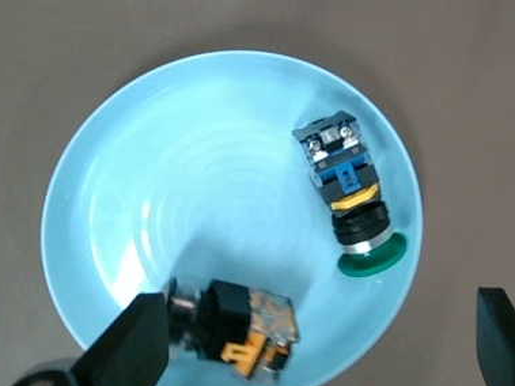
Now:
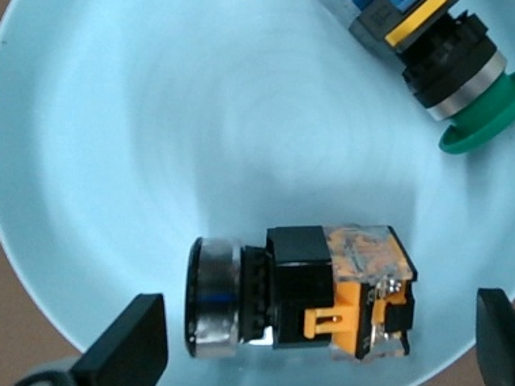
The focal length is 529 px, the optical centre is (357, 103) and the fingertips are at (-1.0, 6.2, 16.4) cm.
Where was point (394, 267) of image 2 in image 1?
[287, 330]
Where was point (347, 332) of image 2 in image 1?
[246, 362]
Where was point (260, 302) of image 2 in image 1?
[202, 331]
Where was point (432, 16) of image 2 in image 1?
[361, 203]
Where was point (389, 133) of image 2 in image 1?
[309, 241]
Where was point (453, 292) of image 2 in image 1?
[314, 350]
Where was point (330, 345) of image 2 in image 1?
[233, 367]
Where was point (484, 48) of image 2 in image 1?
[383, 224]
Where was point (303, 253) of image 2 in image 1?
[235, 306]
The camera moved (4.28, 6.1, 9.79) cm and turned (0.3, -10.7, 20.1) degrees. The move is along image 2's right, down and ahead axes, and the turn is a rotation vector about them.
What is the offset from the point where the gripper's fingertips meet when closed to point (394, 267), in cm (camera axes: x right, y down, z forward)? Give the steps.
In image 1: (287, 330)
Lens distortion: small
Without the rotation = (287, 330) rotated by (-0.3, 10.7, -20.1) degrees = (468, 328)
Shift in x = 468 - 394 = 74 px
Pixels from centre = 468 - 357 = 111 px
Depth = (focal length × move right - pixels from centre × move ahead) / shift = (529 × 4.28 - 111 × 9.79) / 74 = (2264.12 - 1086.69) / 74 = 1177.43 / 74 = 15.9 cm
Right of the camera = (x - centre x) × depth / focal length = (394 - 357) × 15.9 / 529 = 1.1 cm
Down from the camera = (y - centre y) × depth / focal length = (267 - 103) × 15.9 / 529 = 4.9 cm
From the fingertips = (right, down, depth) - fingertips = (1.1, 4.9, 15.9) - (-1.0, 6.2, 16.4) = (2.1, -1.3, -0.5) cm
Between the fingers? maybe
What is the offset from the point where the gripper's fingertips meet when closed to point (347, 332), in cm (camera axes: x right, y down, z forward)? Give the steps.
In image 1: (246, 362)
Lens distortion: small
Without the rotation = (246, 362) rotated by (-0.3, 10.7, -20.1) degrees = (440, 369)
Shift in x = 440 - 347 = 93 px
Pixels from centre = 440 - 357 = 83 px
Depth = (focal length × move right - pixels from centre × move ahead) / shift = (529 × 4.28 - 83 × 9.79) / 93 = (2264.12 - 812.57) / 93 = 1451.55 / 93 = 15.6 cm
Right of the camera = (x - centre x) × depth / focal length = (347 - 357) × 15.6 / 529 = -0.3 cm
Down from the camera = (y - centre y) × depth / focal length = (332 - 103) × 15.6 / 529 = 6.8 cm
From the fingertips = (right, down, depth) - fingertips = (-0.3, 6.8, 15.6) - (-1.0, 6.2, 16.4) = (0.7, 0.6, -0.8) cm
Between the fingers? yes
